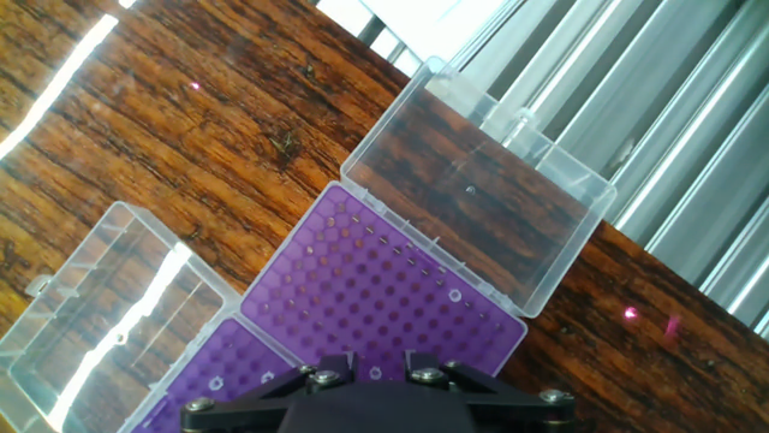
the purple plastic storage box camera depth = 31.3 centimetres
